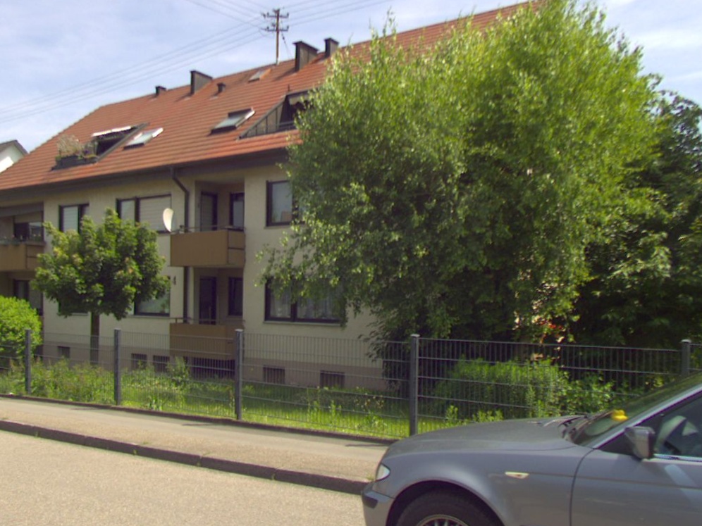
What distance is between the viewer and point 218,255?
777 inches

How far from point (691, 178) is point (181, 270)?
45.7 ft

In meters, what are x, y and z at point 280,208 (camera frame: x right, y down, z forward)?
(-2.06, -1.55, 20.49)

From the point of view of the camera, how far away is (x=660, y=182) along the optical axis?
14.4 meters

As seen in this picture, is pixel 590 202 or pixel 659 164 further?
pixel 659 164

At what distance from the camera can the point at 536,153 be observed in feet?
37.5

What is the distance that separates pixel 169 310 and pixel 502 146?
42.8ft

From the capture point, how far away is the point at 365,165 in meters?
13.2

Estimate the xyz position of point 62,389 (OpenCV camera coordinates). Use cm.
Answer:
(-502, 214, 1157)

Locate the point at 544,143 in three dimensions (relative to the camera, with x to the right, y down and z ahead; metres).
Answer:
(2.82, -1.71, 11.20)

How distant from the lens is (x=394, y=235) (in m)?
11.6

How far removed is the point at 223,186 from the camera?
73.4 feet

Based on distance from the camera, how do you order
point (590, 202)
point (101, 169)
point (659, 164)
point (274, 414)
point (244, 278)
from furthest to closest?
point (101, 169) > point (244, 278) > point (659, 164) > point (590, 202) > point (274, 414)

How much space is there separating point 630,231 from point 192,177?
13.2m

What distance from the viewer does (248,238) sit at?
66.7 ft

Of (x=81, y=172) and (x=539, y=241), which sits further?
(x=81, y=172)

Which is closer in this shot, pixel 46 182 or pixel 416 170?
pixel 416 170

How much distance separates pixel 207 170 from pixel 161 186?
2.45 meters

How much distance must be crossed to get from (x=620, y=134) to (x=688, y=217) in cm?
179

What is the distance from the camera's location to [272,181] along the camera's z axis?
20.0 meters

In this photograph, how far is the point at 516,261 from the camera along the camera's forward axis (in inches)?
488

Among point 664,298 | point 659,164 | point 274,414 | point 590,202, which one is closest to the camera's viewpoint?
point 274,414

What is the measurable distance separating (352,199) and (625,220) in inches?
172
